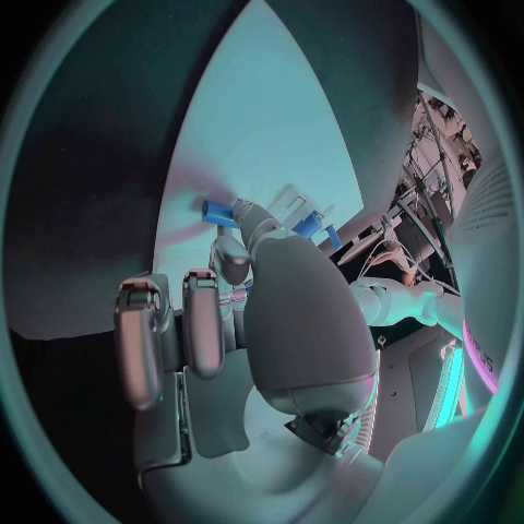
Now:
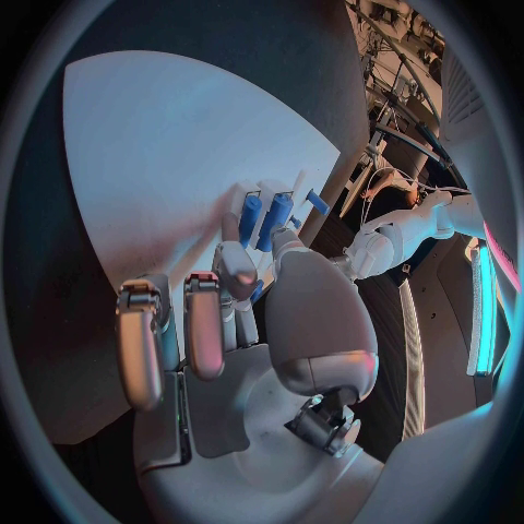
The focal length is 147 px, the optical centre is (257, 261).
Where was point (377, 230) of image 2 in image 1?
[371, 287]
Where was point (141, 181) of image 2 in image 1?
[242, 132]
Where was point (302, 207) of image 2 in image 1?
[320, 234]
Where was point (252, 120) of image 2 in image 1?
[324, 147]
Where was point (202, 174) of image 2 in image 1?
[278, 160]
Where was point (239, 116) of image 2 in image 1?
[319, 139]
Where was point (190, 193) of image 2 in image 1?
[263, 168]
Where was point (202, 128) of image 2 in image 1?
[296, 130]
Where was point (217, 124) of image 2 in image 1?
[305, 135]
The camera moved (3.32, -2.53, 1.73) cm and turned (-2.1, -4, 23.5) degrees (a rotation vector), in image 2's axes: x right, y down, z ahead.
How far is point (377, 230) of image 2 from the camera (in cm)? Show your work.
In image 1: (371, 287)
Lens distortion: too large to triangulate
Depth ≈ 30.1 cm
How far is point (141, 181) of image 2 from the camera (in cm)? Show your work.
In image 1: (242, 132)
Lens distortion: too large to triangulate
Depth ≈ 6.1 cm
